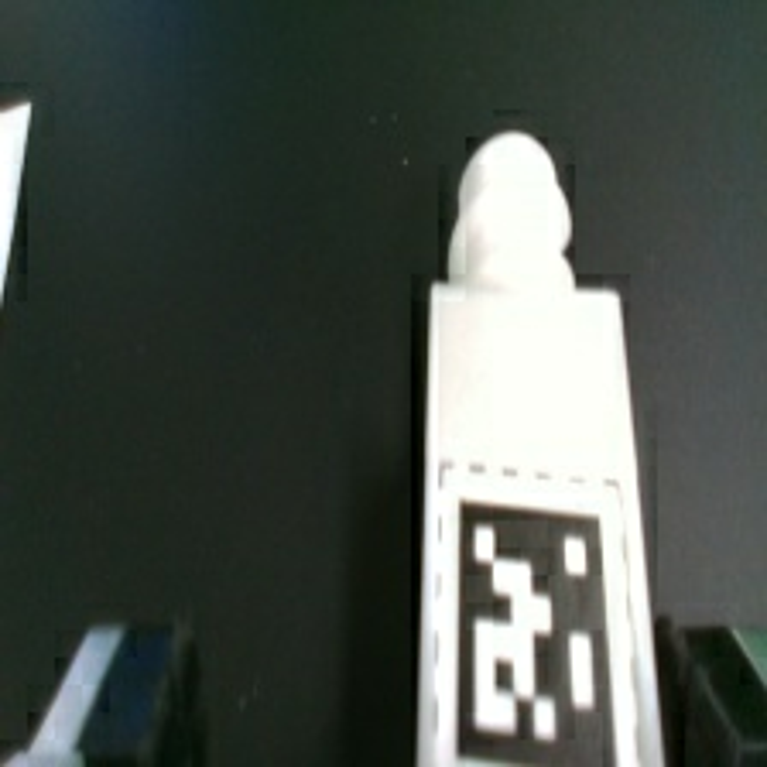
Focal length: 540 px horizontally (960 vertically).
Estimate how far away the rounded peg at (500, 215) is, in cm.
10.3
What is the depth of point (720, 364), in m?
0.117
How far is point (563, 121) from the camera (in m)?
0.143
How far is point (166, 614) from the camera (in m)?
0.106
